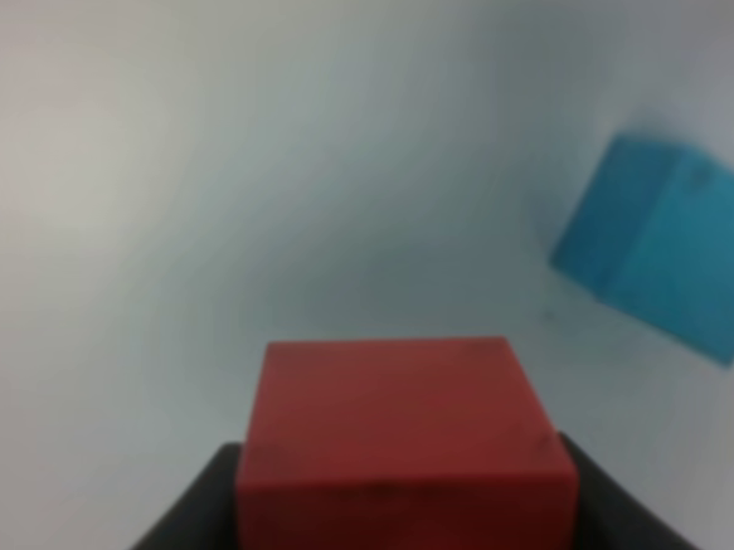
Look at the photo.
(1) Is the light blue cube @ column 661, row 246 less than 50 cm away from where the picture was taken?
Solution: Yes.
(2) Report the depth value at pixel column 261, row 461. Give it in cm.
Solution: Approximately 10.8 cm.
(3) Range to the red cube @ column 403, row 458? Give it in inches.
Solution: Approximately 4.3 in.
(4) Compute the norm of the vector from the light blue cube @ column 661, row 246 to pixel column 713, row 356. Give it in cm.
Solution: Approximately 3.4 cm.
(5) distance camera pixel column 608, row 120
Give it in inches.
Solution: Approximately 8.7 in.
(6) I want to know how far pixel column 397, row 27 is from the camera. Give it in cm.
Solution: Approximately 20.7 cm.
